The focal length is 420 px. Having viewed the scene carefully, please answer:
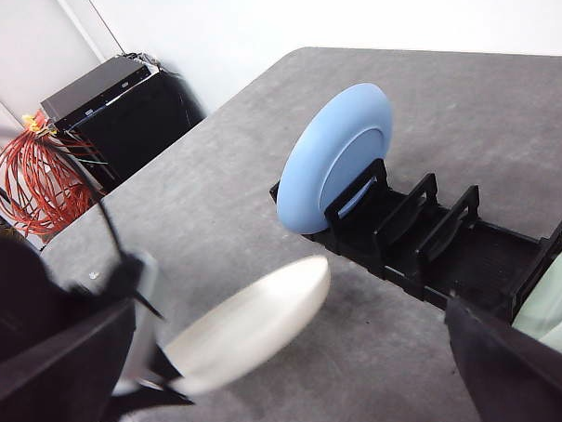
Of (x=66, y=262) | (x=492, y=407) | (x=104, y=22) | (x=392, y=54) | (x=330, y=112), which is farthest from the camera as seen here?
(x=104, y=22)

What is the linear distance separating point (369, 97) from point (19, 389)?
43.3cm

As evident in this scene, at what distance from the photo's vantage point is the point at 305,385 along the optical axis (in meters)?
0.431

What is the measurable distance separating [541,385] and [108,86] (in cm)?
192.4

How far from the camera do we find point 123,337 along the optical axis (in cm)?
10.8

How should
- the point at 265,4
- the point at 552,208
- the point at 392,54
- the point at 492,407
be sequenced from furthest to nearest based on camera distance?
the point at 265,4 → the point at 392,54 → the point at 552,208 → the point at 492,407

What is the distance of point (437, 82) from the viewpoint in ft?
2.424

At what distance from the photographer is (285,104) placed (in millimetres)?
908

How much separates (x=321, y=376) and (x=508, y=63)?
59.7 centimetres

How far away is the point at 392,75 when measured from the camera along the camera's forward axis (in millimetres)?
816

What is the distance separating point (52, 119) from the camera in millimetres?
1741

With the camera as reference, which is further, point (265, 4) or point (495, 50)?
point (265, 4)

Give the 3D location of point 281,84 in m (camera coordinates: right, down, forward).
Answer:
(0.002, -0.299, 0.990)

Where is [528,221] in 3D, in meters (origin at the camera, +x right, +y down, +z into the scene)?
(0.278, 0.012, 0.468)

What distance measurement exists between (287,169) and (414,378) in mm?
237

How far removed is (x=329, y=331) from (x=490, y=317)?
37.8 cm

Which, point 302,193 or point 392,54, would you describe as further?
point 392,54

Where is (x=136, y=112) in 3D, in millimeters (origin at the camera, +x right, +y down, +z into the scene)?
(-612, -415, 1797)

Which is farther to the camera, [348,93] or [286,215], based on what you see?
[286,215]

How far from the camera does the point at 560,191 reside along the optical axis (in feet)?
1.574

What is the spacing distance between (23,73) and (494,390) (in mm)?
2685

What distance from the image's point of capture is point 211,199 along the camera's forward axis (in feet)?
2.483

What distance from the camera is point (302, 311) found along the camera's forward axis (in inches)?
13.92
